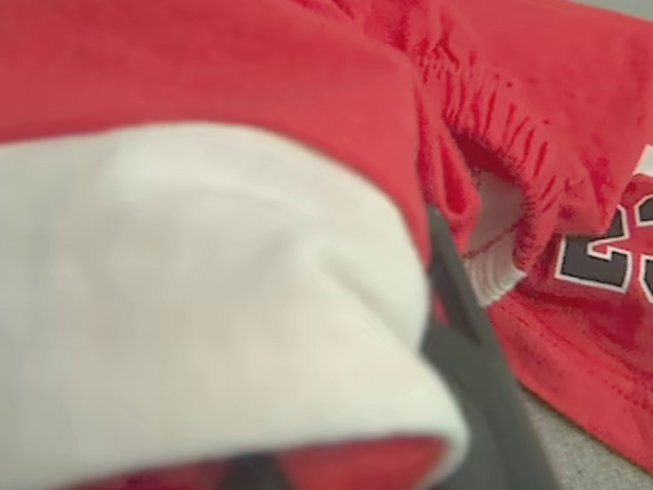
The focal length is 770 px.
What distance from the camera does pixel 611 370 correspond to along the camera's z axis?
186mm

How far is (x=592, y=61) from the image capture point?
172 millimetres

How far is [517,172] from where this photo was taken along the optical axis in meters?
0.150

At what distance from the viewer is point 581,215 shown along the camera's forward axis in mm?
170

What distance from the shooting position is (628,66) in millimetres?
176

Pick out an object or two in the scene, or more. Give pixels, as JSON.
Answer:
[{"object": "red-and-white garment", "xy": [63, 71]}]
